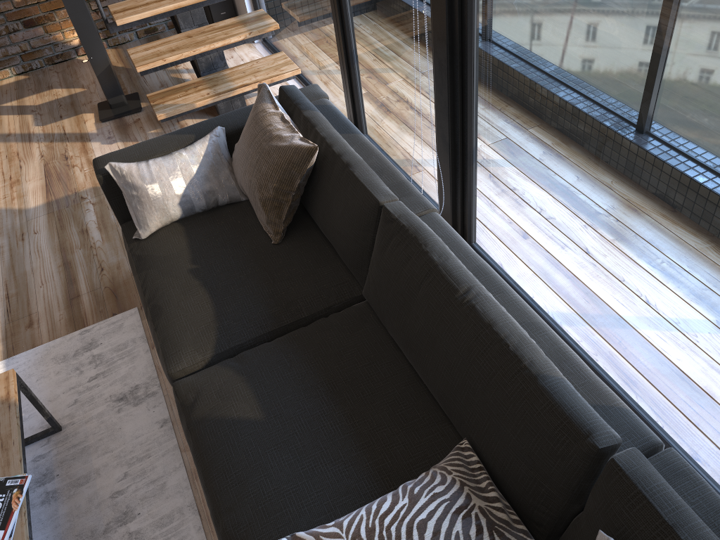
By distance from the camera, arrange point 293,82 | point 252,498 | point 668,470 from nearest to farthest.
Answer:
point 668,470, point 252,498, point 293,82

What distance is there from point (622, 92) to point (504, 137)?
592 millimetres

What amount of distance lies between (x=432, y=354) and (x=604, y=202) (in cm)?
65

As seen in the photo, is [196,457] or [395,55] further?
[395,55]

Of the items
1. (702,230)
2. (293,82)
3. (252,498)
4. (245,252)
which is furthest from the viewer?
(293,82)

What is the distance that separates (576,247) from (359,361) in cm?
77

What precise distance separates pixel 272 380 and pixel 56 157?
261 centimetres

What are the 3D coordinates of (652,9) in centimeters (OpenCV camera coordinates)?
(63, -59, 135)

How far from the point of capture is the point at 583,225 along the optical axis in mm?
1884

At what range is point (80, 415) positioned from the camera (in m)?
2.30

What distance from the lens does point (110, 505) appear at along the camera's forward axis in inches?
79.8

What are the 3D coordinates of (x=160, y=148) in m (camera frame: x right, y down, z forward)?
(-0.79, -0.52, 2.47)

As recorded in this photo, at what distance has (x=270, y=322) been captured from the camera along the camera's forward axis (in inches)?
80.6

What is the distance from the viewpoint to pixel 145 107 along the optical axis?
4.00 meters

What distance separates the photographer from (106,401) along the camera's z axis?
7.65ft

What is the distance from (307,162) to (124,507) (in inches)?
50.5

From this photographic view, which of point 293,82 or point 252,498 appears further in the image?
point 293,82

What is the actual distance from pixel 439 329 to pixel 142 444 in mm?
1199

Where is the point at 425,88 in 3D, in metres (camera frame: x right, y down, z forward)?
(0.26, -0.77, 2.50)

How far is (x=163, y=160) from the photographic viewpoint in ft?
7.80

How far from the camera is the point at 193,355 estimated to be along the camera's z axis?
6.50ft

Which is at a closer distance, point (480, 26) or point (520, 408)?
point (520, 408)

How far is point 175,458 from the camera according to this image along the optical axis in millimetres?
2122
